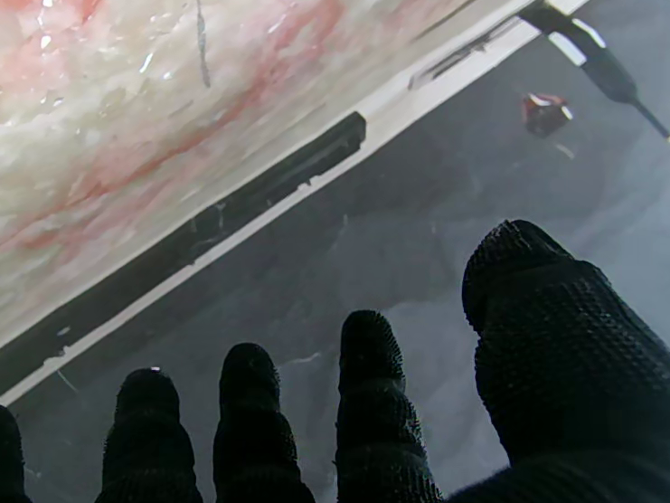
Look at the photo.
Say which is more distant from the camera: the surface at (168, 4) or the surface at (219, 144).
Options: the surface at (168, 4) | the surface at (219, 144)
the surface at (219, 144)
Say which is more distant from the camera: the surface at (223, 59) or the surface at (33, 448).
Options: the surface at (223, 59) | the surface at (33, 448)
the surface at (33, 448)
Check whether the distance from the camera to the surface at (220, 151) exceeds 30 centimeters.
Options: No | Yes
Yes
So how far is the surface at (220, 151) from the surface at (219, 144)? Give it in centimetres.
1.6 centimeters.
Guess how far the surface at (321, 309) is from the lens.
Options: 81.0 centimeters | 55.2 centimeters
55.2 centimeters
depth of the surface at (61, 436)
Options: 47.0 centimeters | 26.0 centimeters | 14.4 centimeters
47.0 centimeters
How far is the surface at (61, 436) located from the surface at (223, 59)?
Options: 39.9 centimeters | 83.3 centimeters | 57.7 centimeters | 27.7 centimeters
39.9 centimeters
